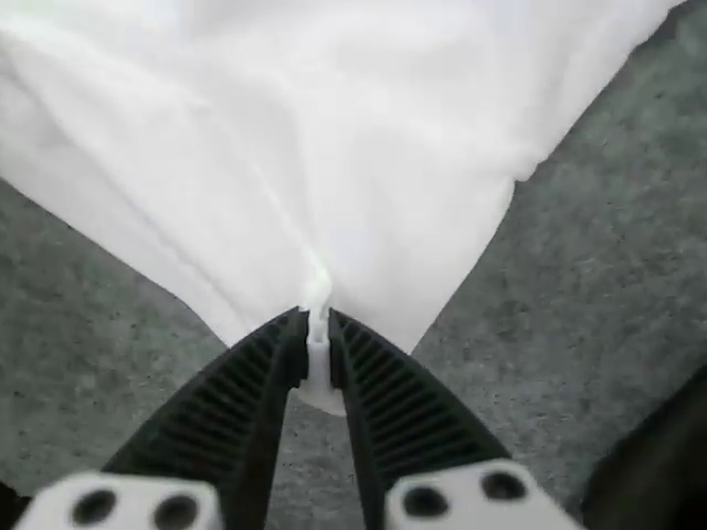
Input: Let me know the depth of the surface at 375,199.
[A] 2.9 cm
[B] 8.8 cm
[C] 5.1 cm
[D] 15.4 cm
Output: D
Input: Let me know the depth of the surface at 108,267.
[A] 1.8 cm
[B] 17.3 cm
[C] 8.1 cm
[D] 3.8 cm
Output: B
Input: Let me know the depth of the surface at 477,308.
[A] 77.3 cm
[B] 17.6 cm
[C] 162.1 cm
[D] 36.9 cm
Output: B
